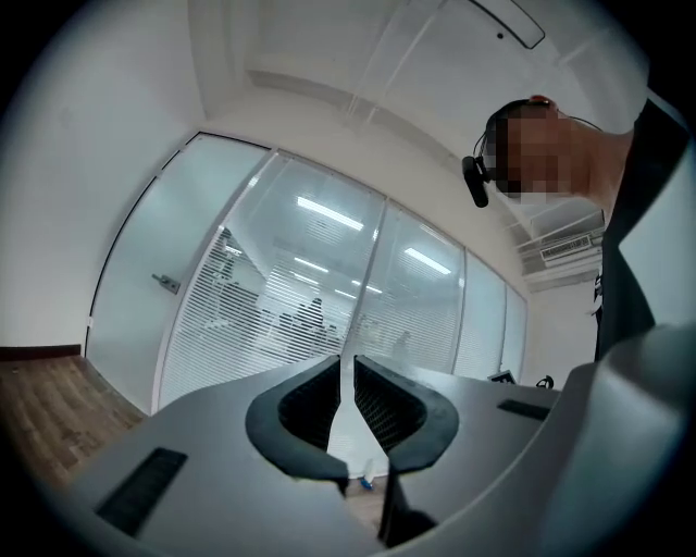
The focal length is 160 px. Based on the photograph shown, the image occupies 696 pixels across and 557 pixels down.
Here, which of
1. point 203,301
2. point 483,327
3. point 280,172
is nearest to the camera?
point 203,301

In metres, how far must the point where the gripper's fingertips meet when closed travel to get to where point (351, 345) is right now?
0.90

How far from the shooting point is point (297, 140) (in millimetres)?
1120

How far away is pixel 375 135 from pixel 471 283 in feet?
6.03

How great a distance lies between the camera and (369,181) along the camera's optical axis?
1243 mm

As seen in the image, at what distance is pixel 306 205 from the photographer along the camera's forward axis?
1.05 m

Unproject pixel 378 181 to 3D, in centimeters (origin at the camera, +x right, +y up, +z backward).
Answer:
(28.7, 82.2, -127.6)

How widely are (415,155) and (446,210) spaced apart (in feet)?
2.52

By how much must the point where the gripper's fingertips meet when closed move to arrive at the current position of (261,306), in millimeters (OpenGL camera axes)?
(-470, -108, -734)

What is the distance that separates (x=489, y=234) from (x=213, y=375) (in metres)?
3.06

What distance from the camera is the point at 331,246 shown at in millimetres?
1039

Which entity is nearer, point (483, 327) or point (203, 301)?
point (203, 301)

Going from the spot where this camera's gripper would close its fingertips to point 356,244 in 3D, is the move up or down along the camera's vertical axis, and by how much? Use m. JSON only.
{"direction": "up", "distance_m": 0.276}

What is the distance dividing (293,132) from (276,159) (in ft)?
1.25

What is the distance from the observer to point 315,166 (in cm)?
113.8

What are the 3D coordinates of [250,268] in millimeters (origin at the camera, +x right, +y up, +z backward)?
(-540, 50, -863)

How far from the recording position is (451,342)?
118.2 centimetres

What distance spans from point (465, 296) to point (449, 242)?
54.2 cm

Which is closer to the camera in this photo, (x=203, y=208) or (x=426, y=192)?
(x=203, y=208)

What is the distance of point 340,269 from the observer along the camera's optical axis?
102.7 centimetres

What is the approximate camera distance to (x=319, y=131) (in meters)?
1.21

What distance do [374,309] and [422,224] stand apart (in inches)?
35.11

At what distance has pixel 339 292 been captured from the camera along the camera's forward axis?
0.99 metres

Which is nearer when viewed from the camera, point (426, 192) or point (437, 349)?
point (437, 349)

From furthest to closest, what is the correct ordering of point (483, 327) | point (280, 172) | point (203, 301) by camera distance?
1. point (483, 327)
2. point (280, 172)
3. point (203, 301)

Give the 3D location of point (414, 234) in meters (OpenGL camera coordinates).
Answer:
(0.577, 0.354, -1.283)

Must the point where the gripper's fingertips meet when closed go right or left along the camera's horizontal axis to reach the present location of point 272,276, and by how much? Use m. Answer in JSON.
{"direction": "left", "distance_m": 0.424}
